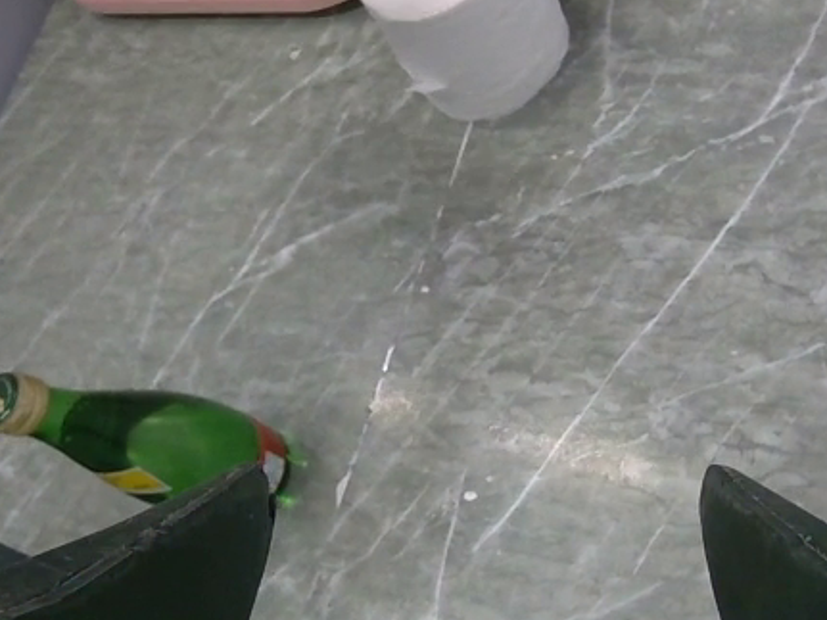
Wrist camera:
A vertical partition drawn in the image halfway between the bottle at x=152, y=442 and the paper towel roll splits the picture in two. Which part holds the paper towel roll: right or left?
right

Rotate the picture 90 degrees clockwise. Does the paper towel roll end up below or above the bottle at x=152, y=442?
below

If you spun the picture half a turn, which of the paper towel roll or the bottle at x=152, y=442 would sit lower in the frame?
the paper towel roll

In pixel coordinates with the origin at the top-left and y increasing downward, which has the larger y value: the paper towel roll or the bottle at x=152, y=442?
the bottle

